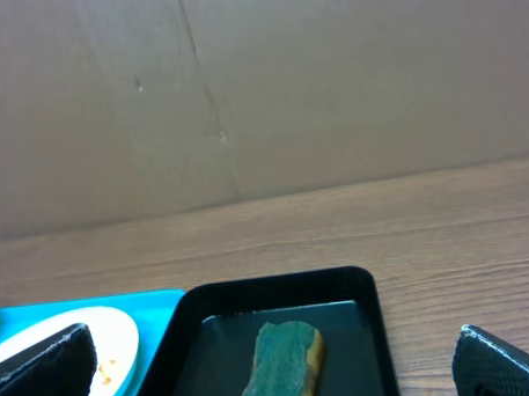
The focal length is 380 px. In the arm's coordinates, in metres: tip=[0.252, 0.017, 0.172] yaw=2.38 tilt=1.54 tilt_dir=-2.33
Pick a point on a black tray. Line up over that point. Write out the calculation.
Black tray: at (195, 383)
Where the gripper would land: below the picture
Error right in the picture ≈ -0.108 m
Error up in the picture ≈ 0.148 m
Picture right, in the arm's axes = (cos(yaw), sin(yaw)) = (cos(2.38), sin(2.38)) = (-0.724, 0.690)
Picture up, in the arm's axes = (-sin(yaw), cos(yaw)) = (-0.690, -0.724)
Move = error right × picture right + error up × picture up = -0.108 × (-0.724, 0.690) + 0.148 × (-0.690, -0.724) = (-0.024, -0.182) m
Target = tip + move = (0.252, 0.017) + (-0.024, -0.182) = (0.228, -0.165) m
Distance to move = √((-0.024)² + (-0.182)²) = 0.184 m
Lined up before the move (within 0.02 m)? 0.184 ≥ 0.02, so no
